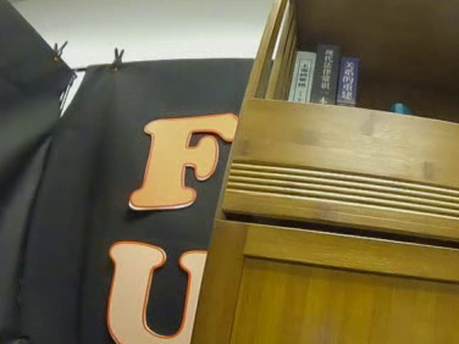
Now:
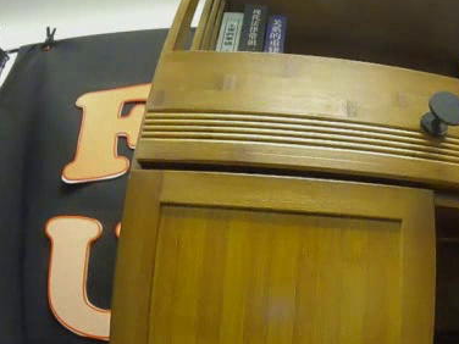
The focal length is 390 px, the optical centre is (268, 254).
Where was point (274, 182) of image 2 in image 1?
[354, 241]
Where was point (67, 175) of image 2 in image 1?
[134, 201]
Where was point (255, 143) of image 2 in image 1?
[337, 202]
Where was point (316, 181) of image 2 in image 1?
[394, 242]
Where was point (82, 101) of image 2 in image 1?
[151, 128]
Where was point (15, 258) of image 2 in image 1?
[75, 277]
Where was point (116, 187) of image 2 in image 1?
[184, 221]
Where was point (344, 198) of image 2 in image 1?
[419, 259]
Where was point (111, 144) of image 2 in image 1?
[179, 174]
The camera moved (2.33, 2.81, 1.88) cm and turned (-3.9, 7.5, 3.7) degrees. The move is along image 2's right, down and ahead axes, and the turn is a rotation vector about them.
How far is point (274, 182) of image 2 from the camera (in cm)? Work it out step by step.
Match in image 1: (354, 241)
Lens distortion: too large to triangulate
Depth: about 30.7 cm
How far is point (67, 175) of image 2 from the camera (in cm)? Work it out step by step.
Match in image 1: (134, 201)
Lens distortion: too large to triangulate
Depth: about 80.1 cm
